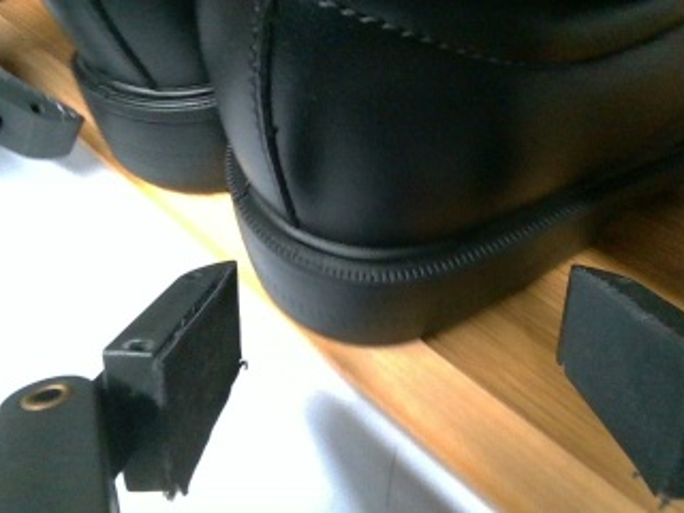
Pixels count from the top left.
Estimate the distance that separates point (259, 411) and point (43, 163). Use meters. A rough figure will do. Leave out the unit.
0.14
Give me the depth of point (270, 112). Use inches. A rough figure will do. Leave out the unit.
3
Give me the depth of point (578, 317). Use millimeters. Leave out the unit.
87
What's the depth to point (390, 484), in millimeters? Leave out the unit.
111
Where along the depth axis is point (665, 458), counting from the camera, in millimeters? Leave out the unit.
65
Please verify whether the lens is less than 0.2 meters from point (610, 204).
Yep.
